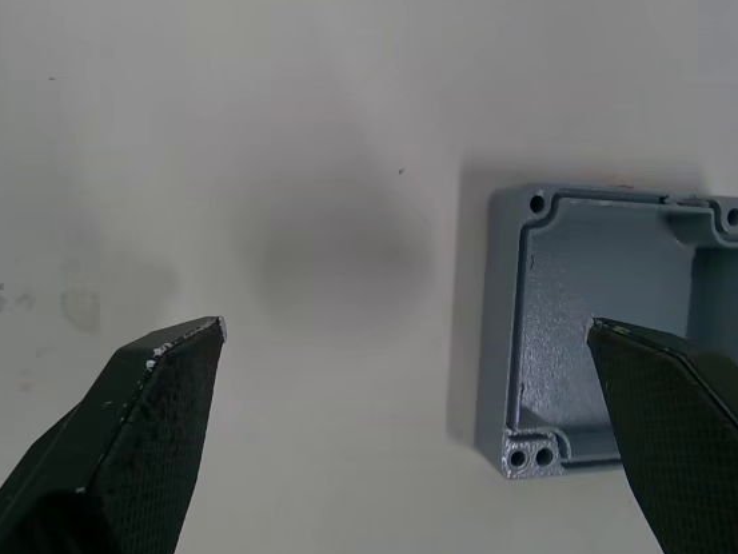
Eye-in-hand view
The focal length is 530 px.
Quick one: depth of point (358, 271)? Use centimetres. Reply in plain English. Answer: Looking through the camera, point (358, 271) is about 13.1 cm away.
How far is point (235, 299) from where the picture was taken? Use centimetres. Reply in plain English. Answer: The distance from the camera to point (235, 299) comes out to 12.3 cm.
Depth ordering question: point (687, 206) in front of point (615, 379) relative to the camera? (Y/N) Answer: N
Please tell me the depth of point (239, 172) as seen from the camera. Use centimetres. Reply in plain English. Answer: The range from the camera to point (239, 172) is 12.1 cm.
